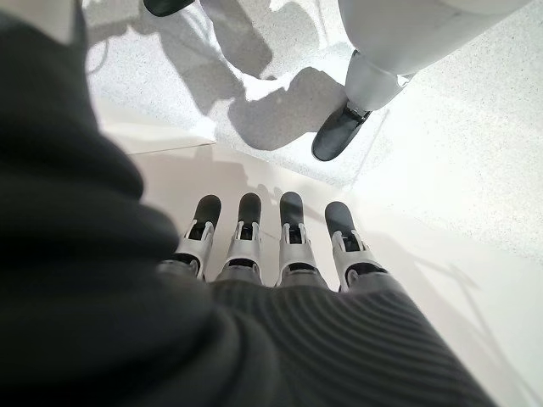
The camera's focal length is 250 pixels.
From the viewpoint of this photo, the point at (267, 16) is 0.487m away.
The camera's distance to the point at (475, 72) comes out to 0.468m.
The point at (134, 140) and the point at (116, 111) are 0.186m apart.
